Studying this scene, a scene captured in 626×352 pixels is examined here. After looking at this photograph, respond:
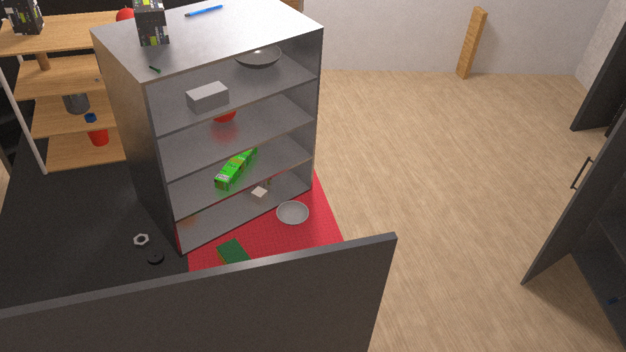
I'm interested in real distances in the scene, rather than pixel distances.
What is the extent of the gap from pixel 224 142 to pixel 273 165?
0.197m

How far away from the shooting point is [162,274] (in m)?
1.250

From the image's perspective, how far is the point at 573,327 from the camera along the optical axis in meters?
2.175

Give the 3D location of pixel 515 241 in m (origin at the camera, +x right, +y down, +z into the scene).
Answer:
(1.107, 0.358, 2.551)

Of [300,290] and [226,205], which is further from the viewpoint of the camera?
[226,205]

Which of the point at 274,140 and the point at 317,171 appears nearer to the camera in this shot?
the point at 274,140

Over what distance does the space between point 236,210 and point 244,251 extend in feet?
0.612

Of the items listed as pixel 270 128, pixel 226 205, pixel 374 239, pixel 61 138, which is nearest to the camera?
pixel 374 239

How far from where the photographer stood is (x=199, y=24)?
3.677 feet

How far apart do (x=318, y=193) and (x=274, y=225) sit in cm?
19.6

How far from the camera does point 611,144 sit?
1.746 meters

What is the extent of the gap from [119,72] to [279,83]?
384 mm

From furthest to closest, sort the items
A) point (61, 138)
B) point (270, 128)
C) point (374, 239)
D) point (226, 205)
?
point (61, 138) > point (226, 205) > point (270, 128) > point (374, 239)

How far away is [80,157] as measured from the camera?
1567 millimetres

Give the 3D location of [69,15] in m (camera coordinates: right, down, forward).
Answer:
(-0.744, -0.490, 1.424)

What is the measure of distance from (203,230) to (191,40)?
55.6cm

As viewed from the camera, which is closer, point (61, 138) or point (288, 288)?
point (288, 288)

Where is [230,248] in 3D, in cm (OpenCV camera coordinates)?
(-22.5, 19.8, 127.5)

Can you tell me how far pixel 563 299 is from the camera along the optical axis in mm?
2286

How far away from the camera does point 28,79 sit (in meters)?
1.403

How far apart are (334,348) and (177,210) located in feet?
1.833

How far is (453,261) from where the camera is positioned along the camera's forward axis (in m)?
2.426

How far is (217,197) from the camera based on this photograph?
1269mm
